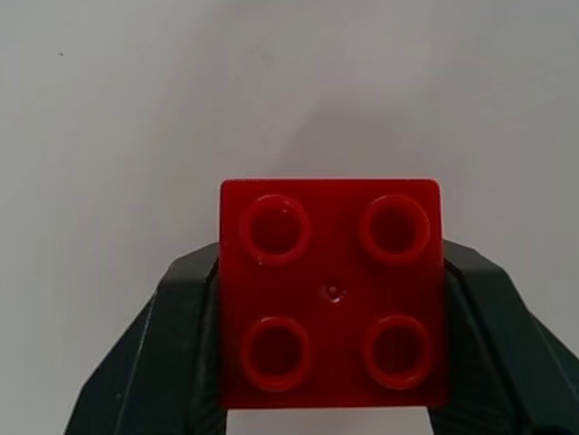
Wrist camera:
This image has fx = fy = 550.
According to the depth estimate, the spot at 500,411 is 6 cm from the camera.
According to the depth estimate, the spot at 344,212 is 8 cm from the camera.
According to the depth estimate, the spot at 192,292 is 7 cm from the camera.
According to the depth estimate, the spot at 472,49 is 14 cm from the camera.
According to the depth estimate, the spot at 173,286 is 8 cm from the camera.
